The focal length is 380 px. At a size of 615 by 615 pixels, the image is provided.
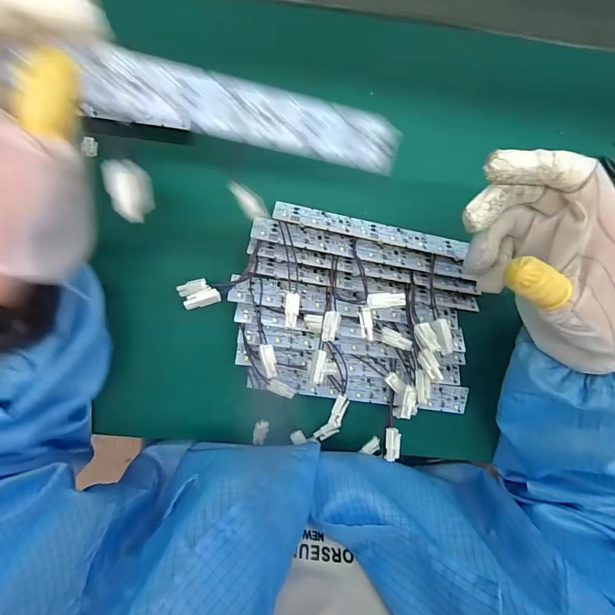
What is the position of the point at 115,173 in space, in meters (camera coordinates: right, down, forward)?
(-0.103, -0.072, 0.206)

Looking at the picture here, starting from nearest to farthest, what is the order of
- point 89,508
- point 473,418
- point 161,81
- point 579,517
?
point 161,81 → point 89,508 → point 579,517 → point 473,418

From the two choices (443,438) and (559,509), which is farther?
(443,438)

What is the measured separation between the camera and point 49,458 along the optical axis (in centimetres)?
31.1

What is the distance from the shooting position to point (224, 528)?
0.204 meters

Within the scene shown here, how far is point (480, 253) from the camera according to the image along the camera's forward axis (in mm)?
230

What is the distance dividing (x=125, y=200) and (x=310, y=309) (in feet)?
0.519

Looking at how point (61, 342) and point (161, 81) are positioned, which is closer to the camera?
point (161, 81)

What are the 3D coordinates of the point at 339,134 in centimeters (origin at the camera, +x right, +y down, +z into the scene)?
(1.8, -9.8, 21.7)

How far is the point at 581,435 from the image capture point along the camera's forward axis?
26.9cm

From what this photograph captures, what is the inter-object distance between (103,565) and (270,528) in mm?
139

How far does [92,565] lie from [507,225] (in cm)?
34.6

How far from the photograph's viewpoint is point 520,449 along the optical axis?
30.9cm

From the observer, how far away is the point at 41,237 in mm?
193

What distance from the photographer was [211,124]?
198 millimetres

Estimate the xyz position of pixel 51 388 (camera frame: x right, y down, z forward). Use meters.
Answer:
(-0.165, 0.052, 0.246)

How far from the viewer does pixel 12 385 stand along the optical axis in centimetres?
23.5

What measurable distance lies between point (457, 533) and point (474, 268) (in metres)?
0.195

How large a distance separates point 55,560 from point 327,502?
0.561 feet

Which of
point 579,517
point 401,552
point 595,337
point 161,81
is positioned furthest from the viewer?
point 579,517

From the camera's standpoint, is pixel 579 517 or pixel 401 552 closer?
pixel 401 552

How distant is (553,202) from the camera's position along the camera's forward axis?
0.223 m

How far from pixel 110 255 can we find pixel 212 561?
9.16 inches
